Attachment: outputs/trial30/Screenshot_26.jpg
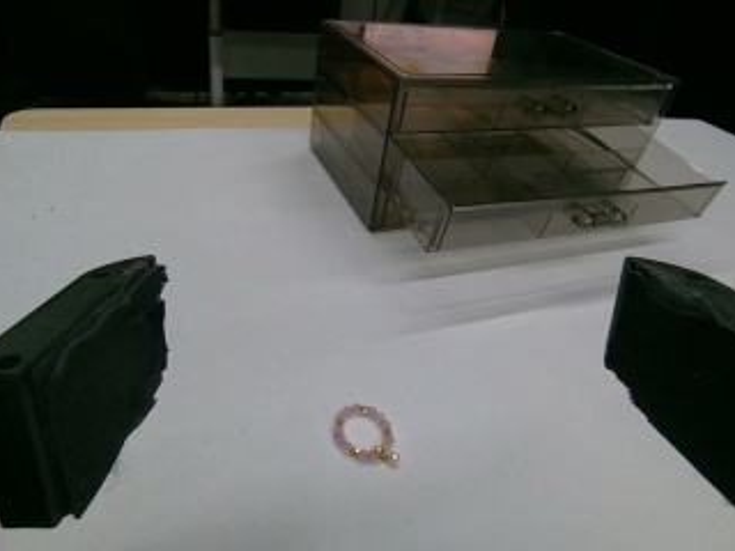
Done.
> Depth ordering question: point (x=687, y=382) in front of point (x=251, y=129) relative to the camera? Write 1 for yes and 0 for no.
1
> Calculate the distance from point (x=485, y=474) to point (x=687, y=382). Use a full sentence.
In the real scene, point (x=485, y=474) and point (x=687, y=382) are separated by 152 mm, point to point.
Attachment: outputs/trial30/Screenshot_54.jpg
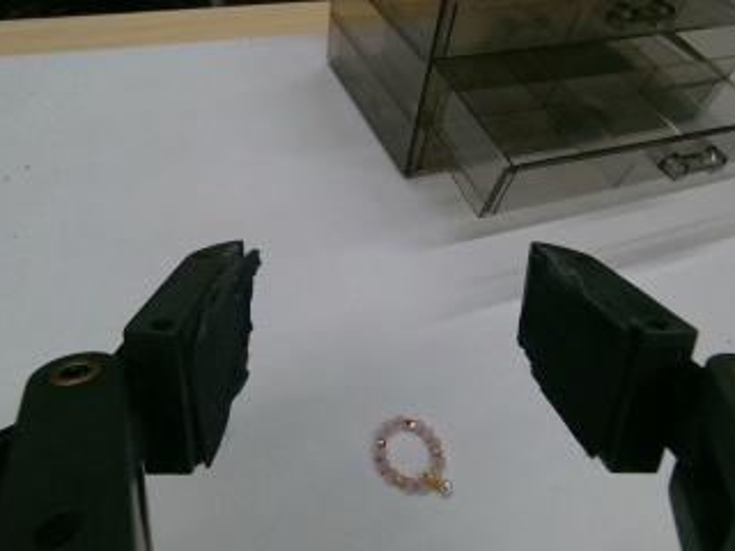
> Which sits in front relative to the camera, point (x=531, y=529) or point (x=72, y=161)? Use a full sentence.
Of point (x=531, y=529) and point (x=72, y=161), the one in front from the camera's view is point (x=531, y=529).
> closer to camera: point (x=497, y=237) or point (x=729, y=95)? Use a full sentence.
When point (x=497, y=237) and point (x=729, y=95) are compared by distance to the camera, the closer is point (x=497, y=237).
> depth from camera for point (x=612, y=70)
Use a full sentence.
Point (x=612, y=70) has a depth from the camera of 285 mm.
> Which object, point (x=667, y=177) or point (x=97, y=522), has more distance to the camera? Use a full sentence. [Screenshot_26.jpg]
Checking point (x=667, y=177) against point (x=97, y=522), the farther from the camera turns out to be point (x=667, y=177).
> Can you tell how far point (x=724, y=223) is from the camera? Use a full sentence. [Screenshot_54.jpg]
Point (x=724, y=223) has a depth from the camera of 293 mm.
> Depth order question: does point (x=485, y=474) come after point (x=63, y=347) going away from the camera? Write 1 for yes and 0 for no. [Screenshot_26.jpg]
1
